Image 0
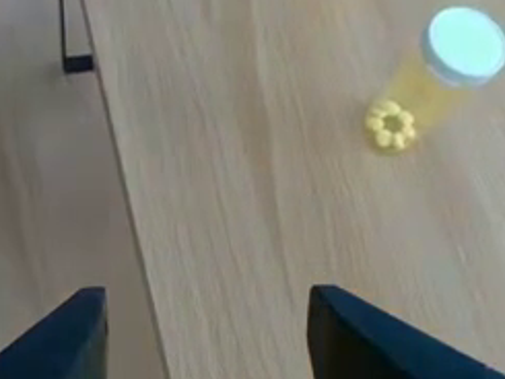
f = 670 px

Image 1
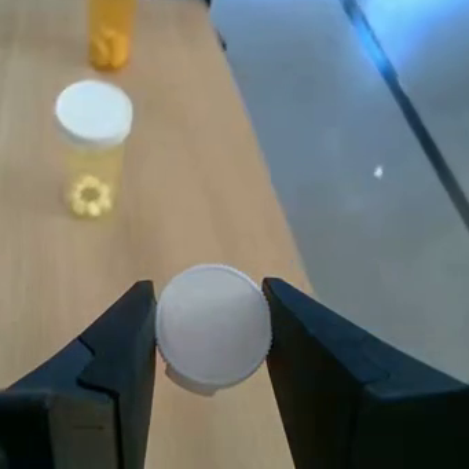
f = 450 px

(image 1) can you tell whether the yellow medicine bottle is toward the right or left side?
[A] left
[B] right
A

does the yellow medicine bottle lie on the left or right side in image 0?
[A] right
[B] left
A

